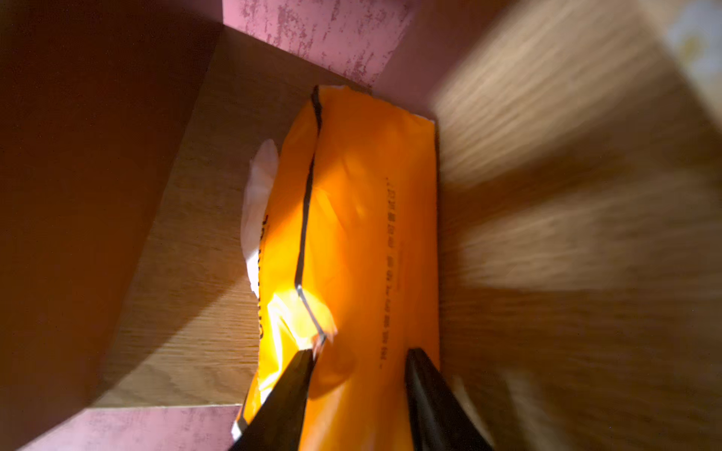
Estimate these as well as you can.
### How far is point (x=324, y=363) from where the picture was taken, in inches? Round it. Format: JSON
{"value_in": 3}

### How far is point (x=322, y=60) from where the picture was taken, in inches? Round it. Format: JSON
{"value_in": 14}

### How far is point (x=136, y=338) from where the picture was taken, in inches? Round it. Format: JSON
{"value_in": 5}

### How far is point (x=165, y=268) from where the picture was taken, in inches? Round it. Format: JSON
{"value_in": 6}

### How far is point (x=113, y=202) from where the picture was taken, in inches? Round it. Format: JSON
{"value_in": 4}

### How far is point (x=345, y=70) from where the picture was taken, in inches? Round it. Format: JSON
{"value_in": 15}

